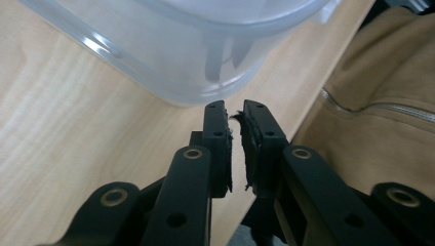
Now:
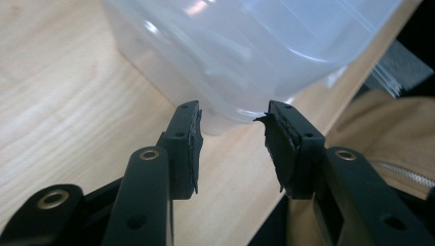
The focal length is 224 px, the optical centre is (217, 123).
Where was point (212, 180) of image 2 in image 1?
hidden
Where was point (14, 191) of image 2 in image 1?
out of view
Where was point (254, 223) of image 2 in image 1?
[250, 196]
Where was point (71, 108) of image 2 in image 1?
[8, 107]
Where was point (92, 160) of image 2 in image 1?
[53, 162]
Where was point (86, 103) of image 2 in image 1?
[25, 97]
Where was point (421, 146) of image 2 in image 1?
out of view
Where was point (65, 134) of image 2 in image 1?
[11, 140]
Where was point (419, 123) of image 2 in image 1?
out of view
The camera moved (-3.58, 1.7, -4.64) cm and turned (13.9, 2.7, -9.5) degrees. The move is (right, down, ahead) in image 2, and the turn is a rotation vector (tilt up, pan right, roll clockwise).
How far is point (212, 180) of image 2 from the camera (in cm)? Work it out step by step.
Same point in image 1: hidden, so can't triangulate
Depth ~ 24.8 cm
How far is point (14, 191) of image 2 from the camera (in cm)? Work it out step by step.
Same point in image 1: out of view, so can't triangulate
Depth ~ 20.2 cm
